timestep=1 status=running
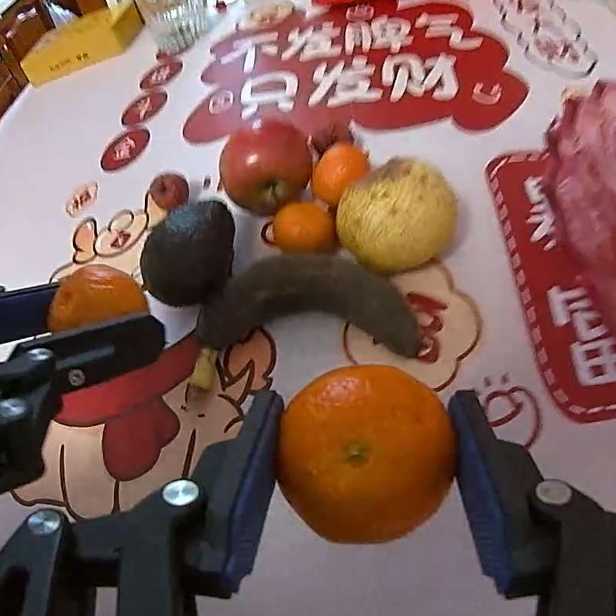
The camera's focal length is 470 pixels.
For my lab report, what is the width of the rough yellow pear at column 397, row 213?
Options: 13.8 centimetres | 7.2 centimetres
7.2 centimetres
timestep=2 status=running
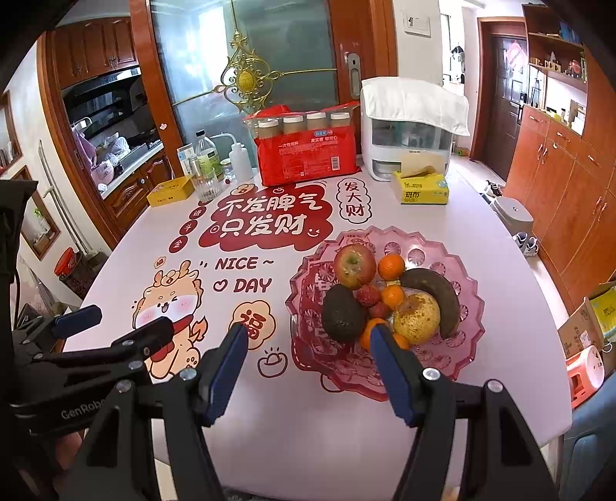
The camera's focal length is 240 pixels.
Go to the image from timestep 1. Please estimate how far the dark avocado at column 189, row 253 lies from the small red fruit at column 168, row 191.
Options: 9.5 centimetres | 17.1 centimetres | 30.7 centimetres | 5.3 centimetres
9.5 centimetres
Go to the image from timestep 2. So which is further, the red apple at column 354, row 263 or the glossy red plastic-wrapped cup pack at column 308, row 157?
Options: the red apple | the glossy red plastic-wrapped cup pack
the glossy red plastic-wrapped cup pack
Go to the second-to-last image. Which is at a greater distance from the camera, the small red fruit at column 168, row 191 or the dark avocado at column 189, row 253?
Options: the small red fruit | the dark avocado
the small red fruit
